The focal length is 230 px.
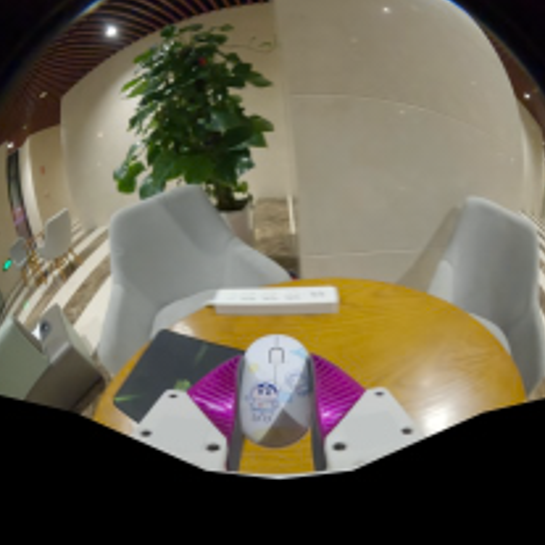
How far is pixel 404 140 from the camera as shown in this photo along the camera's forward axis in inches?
24.54

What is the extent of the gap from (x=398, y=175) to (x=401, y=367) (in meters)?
0.703

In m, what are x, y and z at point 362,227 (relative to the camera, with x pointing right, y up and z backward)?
(0.350, 0.176, -0.845)

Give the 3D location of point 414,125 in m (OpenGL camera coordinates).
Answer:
(0.511, 0.536, -0.579)

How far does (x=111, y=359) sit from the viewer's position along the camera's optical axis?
525 mm

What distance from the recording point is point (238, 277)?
35.83 inches

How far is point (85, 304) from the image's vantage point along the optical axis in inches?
68.66

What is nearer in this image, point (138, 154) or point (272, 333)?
point (272, 333)

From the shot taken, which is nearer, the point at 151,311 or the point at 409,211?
the point at 409,211

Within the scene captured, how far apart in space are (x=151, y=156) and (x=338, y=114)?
1.120 m

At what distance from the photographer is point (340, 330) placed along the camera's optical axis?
15.28 inches

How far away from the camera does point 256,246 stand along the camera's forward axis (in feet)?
7.944

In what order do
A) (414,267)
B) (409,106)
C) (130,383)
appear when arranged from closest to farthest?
1. (130,383)
2. (409,106)
3. (414,267)

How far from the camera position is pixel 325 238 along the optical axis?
874 millimetres

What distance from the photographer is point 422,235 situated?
852mm

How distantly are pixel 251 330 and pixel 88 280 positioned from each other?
2.787 metres

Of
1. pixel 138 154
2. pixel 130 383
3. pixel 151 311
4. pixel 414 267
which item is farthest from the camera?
pixel 138 154

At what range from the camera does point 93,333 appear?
144.2cm

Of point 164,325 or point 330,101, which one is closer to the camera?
point 330,101

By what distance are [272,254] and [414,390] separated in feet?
6.701

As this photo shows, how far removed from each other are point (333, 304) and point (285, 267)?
165.9 cm

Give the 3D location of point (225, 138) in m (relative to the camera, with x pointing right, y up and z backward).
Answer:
(-0.269, 0.746, -1.109)

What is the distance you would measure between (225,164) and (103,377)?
1.575 metres
